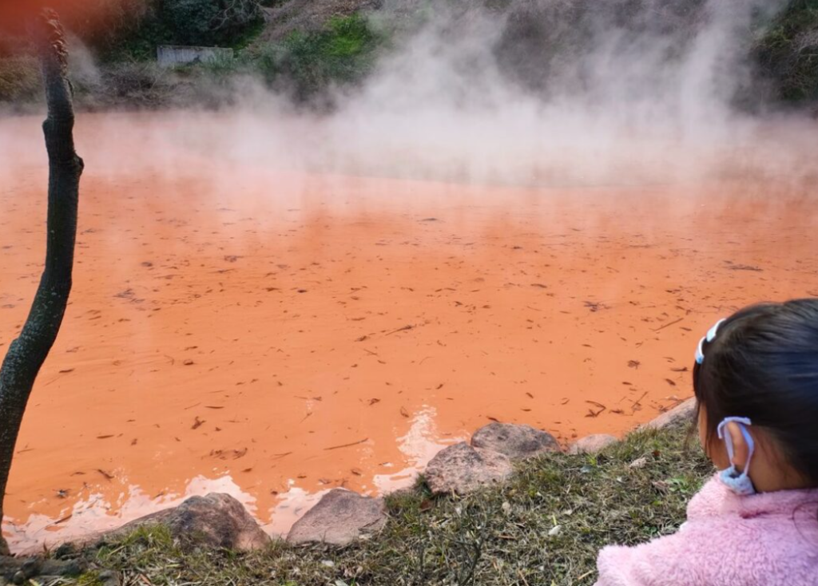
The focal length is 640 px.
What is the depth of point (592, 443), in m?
3.217
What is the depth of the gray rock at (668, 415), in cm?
333.4
